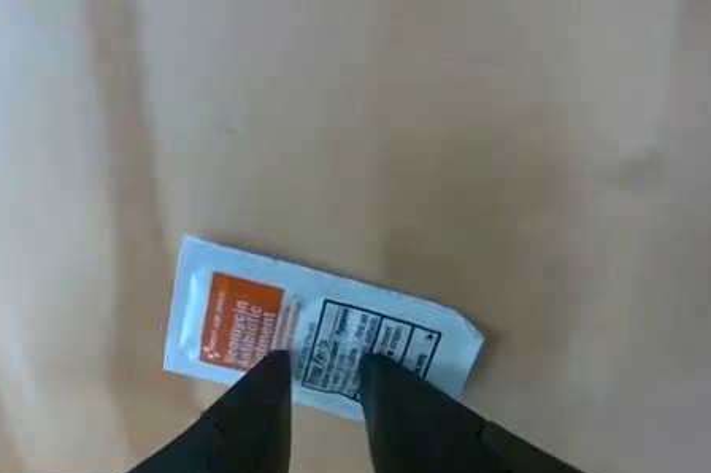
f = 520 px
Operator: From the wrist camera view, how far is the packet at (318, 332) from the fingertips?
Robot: 1.5 cm.
